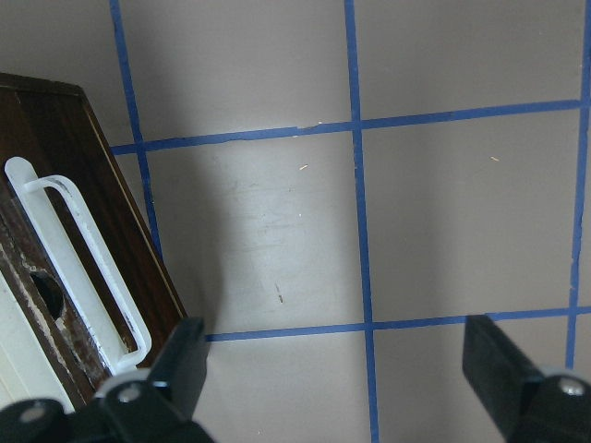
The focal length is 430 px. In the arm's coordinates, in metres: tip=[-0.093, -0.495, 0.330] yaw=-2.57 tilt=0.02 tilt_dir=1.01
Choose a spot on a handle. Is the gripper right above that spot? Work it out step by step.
Handle: pixel (78, 258)
Where the gripper would land: (324, 192)
Error right in the image ~ -0.202 m
Error up in the image ~ -0.031 m
Image right, in the arm's axes = (cos(yaw), sin(yaw)) = (cos(-2.57), sin(-2.57)) = (-0.841, -0.541)
Image up, in the arm's axes = (-sin(yaw), cos(yaw)) = (0.541, -0.841)
Move = error right * image right + error up * image up = -0.202 * (-0.841, -0.541) + (-0.031) * (0.541, -0.841) = (0.153, 0.135) m
New position = tip + move = (-0.093, -0.495) + (0.153, 0.135) = (0.060, -0.360) m
Distance to move = sqrt(0.153**2 + 0.135**2) = 0.204 m
Lined up (within 0.02 m)? 0.204 >= 0.02, so no
